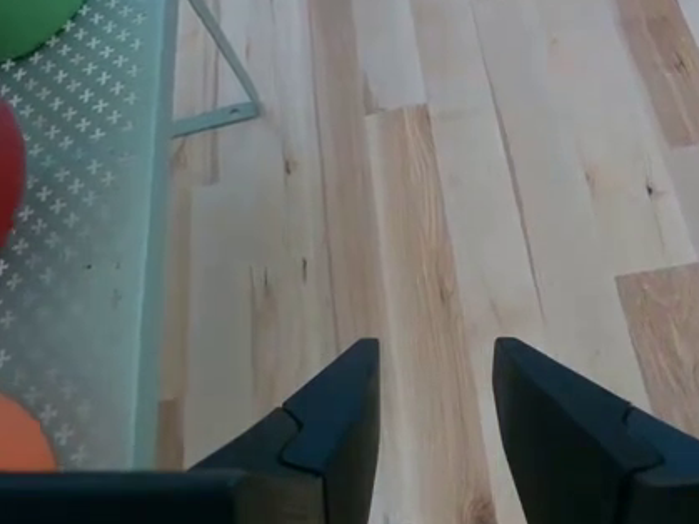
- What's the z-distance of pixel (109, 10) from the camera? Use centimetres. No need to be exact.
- 28 cm
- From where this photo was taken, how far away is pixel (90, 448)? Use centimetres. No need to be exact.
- 19 cm
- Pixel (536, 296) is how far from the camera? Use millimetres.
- 303 mm
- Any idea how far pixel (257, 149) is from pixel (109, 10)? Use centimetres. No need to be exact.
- 14 cm
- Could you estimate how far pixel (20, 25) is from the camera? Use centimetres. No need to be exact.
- 25 cm
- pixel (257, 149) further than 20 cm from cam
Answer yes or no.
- yes
